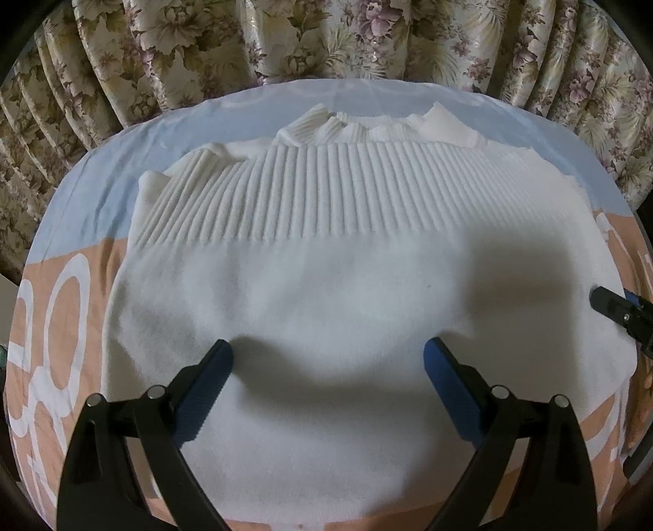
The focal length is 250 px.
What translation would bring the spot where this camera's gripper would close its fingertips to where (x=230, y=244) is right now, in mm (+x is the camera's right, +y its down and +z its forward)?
(-54, -48, 3)

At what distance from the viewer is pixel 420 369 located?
4.24 inches

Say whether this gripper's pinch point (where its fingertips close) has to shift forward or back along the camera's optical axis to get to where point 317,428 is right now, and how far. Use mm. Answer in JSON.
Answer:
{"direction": "back", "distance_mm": 32}

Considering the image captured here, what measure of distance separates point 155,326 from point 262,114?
0.779ft

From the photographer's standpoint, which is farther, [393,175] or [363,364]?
[393,175]

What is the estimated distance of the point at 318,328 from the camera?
116 millimetres

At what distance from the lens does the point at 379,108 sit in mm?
232

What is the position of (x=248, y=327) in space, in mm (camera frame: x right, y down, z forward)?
(-38, 29, 116)

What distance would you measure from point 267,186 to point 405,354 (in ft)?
0.423

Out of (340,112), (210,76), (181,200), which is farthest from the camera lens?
(210,76)

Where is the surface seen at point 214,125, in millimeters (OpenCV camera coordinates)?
(-128, -162, 231)

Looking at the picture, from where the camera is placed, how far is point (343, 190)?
0.158m

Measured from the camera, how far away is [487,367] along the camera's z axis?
10.7cm

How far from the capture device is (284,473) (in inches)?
3.47

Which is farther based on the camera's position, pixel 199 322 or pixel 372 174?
pixel 372 174

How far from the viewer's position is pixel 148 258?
12.1 cm

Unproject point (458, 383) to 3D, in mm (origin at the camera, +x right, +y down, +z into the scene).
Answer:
(49, 43, 77)

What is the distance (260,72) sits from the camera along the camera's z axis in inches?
15.16

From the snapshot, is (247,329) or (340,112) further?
(340,112)

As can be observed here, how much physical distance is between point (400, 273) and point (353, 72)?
0.493 metres

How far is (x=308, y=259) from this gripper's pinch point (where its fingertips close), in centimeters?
4.1

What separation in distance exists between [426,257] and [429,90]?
293 millimetres

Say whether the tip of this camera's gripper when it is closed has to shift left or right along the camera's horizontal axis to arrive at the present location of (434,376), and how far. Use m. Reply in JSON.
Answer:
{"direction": "right", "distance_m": 0.048}

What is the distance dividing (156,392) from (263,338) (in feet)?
0.193

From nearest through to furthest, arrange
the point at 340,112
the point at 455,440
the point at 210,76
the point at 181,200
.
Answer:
the point at 455,440
the point at 181,200
the point at 340,112
the point at 210,76

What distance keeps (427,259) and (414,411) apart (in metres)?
0.079

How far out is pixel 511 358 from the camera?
10.8 cm
